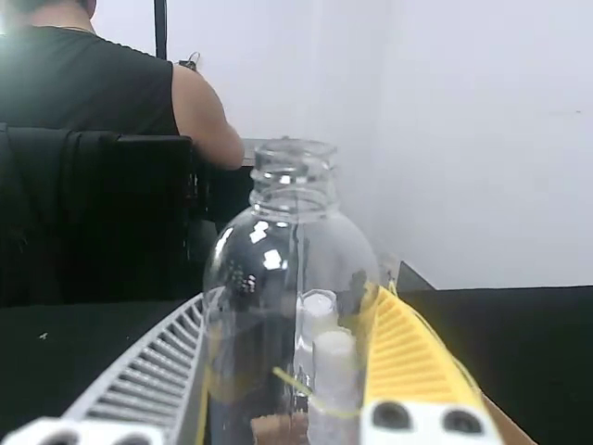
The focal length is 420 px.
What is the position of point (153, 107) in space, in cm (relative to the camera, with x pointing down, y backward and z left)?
(-17.5, -67.1, 21.2)

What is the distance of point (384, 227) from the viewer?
174.2 centimetres

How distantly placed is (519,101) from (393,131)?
0.654 m

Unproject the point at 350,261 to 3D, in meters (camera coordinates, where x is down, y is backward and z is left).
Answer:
(0.011, -0.099, -0.015)

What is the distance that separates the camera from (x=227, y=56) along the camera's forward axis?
71.93 inches

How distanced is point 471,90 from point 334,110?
70.1 cm

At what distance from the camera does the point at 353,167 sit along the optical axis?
6.098 ft

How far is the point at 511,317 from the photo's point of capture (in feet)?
1.622

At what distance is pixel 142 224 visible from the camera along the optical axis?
0.643 m

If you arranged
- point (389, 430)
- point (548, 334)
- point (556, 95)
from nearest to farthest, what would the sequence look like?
1. point (389, 430)
2. point (548, 334)
3. point (556, 95)

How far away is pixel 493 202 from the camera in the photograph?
1104mm

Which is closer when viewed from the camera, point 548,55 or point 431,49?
point 548,55

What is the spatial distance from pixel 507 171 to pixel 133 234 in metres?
0.900

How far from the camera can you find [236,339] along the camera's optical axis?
9.8 cm

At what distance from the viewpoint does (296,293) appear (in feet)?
0.308

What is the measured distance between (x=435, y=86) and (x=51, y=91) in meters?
1.145

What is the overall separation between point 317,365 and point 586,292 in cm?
63.0

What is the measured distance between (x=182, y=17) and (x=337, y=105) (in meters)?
0.763

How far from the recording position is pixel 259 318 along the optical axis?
0.312 ft

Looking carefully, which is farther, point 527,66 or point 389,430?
point 527,66

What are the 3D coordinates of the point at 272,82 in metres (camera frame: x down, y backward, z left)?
(-0.588, -1.834, 0.059)

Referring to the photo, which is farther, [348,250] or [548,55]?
[548,55]

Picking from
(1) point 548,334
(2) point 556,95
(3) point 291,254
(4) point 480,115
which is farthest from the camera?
(4) point 480,115
